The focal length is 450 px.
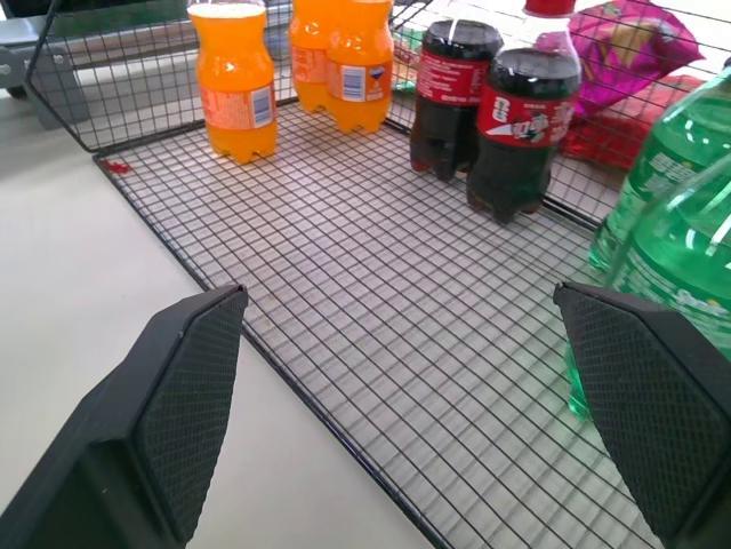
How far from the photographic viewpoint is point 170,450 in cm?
6.3

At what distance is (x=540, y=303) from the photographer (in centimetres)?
29.1

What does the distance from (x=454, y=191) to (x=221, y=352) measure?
0.332m

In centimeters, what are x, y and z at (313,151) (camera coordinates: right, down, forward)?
(-4.4, -11.7, 43.2)

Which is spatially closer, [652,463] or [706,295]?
[652,463]

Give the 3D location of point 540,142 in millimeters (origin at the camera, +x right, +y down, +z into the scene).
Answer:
(122, -89, 305)

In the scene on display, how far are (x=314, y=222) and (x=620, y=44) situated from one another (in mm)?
308

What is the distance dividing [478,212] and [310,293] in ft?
0.523

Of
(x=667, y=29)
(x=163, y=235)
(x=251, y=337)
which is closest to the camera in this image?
(x=251, y=337)

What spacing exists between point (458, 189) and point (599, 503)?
25.9 cm

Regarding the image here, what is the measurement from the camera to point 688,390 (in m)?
0.063

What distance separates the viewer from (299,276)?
30.0 centimetres

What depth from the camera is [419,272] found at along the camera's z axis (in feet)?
1.012

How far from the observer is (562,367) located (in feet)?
0.834

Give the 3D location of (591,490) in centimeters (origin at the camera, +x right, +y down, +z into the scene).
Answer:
(10.4, 9.7, 20.1)

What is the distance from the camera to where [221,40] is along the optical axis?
33.7 cm

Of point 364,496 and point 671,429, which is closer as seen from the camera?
point 671,429

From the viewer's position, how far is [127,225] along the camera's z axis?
33.5 centimetres

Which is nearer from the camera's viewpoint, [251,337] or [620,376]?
[620,376]

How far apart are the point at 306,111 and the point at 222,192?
171 mm

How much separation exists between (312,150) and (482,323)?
247 mm

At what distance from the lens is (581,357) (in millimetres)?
93

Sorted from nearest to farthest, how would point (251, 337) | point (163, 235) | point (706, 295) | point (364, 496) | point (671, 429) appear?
point (671, 429), point (706, 295), point (364, 496), point (251, 337), point (163, 235)
